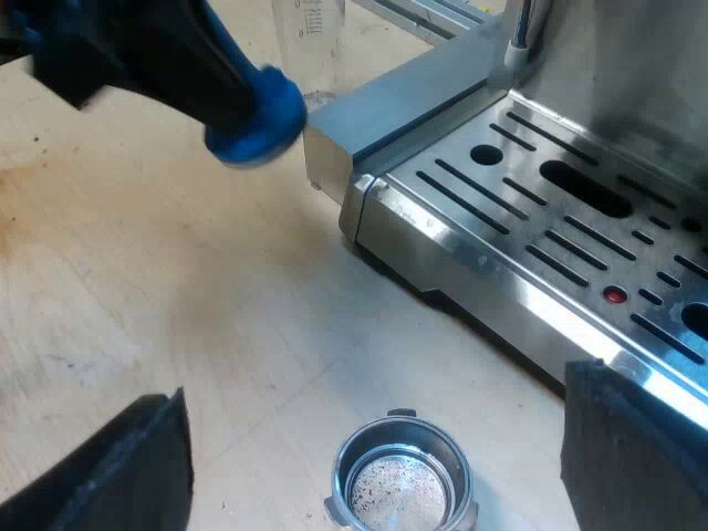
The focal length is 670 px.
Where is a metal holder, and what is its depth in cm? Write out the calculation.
Pixel: (344, 478)
Endpoints: (333, 470), (470, 470)
Apparent size = 470 − 333 = 137 px
True size ≈ 5.8 cm
Depth = focal length × true size / apparent size = 670 × 5.8 / 137 = 28.4 cm
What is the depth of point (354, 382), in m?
0.362
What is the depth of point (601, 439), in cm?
9.6
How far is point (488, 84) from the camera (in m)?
0.445
